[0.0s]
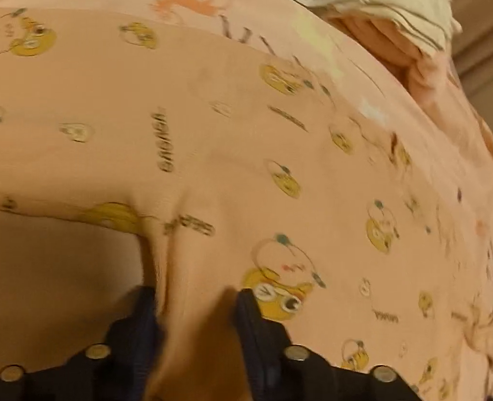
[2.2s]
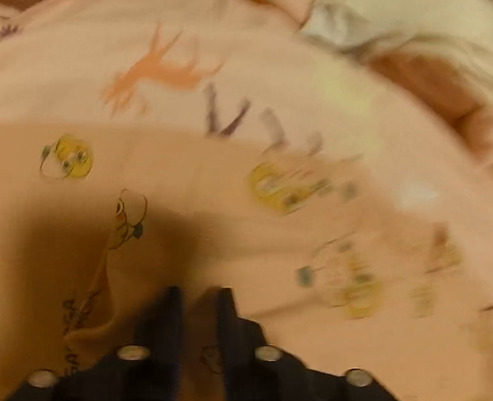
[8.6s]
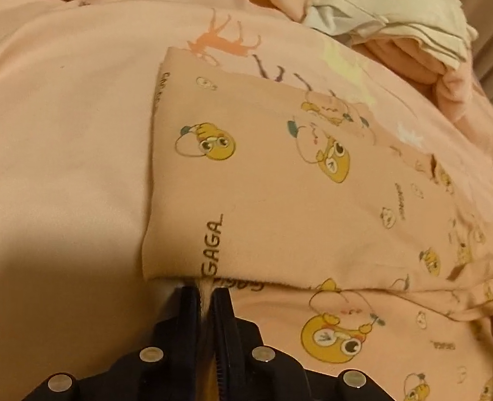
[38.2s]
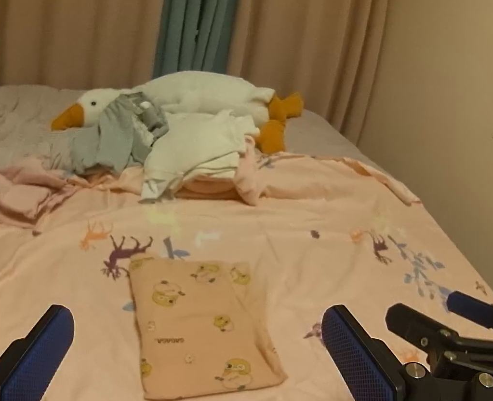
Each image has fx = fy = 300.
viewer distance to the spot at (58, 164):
608 mm
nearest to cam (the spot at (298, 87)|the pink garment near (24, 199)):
The pink garment near (24, 199)
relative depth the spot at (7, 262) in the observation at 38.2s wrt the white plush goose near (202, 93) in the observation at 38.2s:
-560 mm
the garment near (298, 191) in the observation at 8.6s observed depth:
143 mm
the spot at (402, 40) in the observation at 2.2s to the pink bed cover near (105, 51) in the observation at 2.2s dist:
257 mm
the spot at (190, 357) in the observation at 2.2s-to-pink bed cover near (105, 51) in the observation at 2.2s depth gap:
48 mm
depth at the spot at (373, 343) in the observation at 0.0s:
161 mm
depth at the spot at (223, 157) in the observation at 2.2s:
156 mm
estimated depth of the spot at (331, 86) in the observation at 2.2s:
219 mm
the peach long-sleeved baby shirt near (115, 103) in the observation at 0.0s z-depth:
134 mm
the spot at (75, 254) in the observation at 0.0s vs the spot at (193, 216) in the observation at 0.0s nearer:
The spot at (75, 254) in the observation at 0.0s
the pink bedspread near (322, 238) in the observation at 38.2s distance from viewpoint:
664 mm
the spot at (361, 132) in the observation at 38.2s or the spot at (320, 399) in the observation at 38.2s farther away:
The spot at (361, 132) in the observation at 38.2s
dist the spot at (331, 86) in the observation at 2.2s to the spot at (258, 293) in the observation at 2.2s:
172 mm
